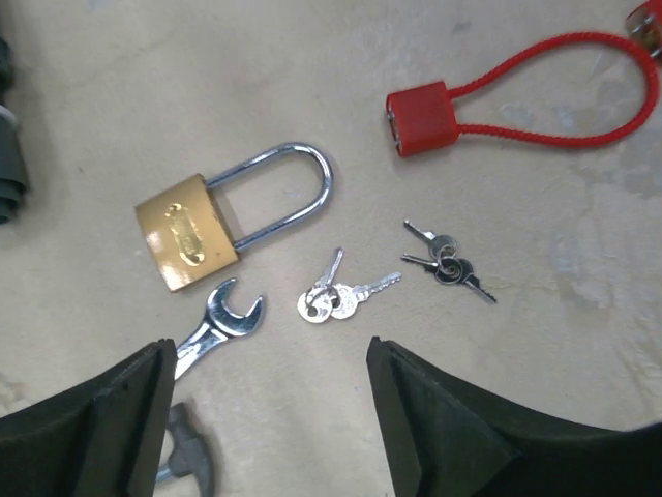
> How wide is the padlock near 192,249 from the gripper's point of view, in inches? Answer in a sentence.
The padlock near 192,249 is roughly 1.9 inches across.
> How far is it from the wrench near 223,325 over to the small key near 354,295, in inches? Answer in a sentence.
The actual distance between the wrench near 223,325 and the small key near 354,295 is close to 3.0 inches.
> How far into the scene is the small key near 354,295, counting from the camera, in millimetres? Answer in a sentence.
The small key near 354,295 is at a depth of 254 millimetres.
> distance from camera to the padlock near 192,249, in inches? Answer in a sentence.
From where the picture was taken, the padlock near 192,249 is about 10.1 inches away.
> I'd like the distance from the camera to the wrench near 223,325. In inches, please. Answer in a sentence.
Looking through the camera, the wrench near 223,325 is about 10.2 inches away.
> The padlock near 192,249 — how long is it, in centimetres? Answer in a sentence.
The longest visible dimension of the padlock near 192,249 is 11.5 centimetres.
